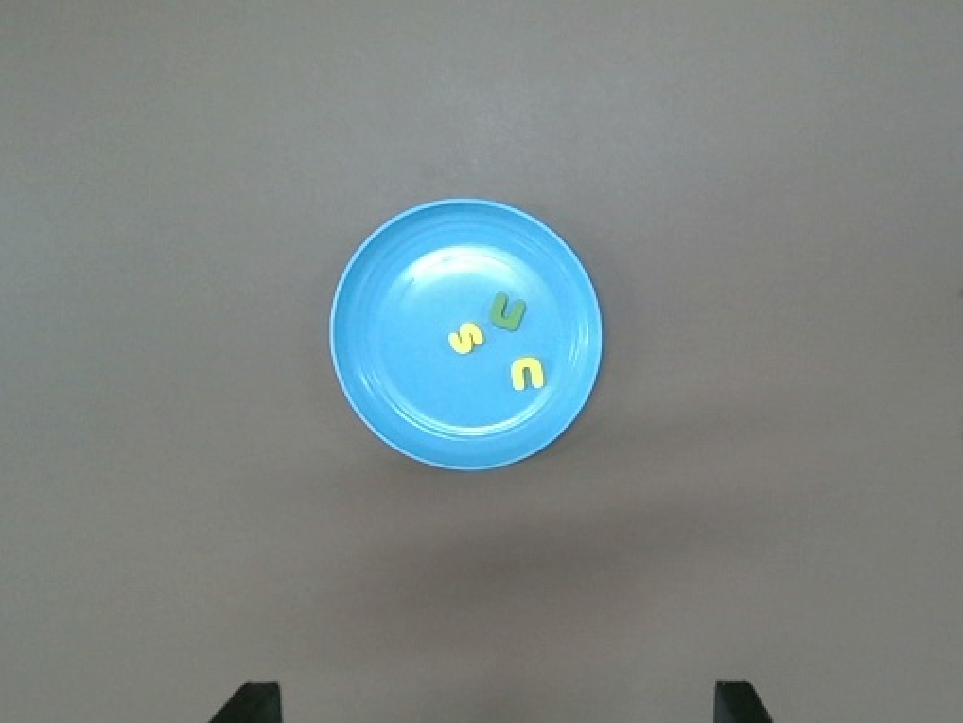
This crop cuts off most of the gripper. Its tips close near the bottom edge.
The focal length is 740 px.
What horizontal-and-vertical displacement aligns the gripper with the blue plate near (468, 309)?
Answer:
Left: 4.9 centimetres, then up: 11.1 centimetres.
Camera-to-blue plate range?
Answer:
54.7 centimetres.
